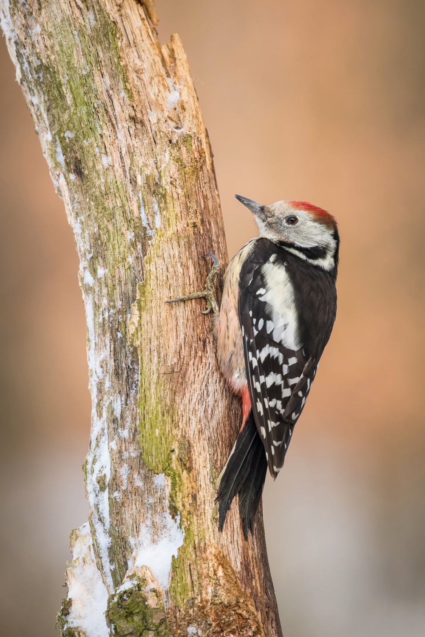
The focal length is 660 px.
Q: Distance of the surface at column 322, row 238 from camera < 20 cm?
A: No
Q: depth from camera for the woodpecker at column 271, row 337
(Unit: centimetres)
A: 34.9
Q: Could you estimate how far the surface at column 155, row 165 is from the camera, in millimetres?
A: 336
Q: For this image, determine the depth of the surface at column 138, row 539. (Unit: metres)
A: 0.299
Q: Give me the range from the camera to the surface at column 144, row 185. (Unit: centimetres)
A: 33.3
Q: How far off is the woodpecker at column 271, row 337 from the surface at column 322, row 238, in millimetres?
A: 81
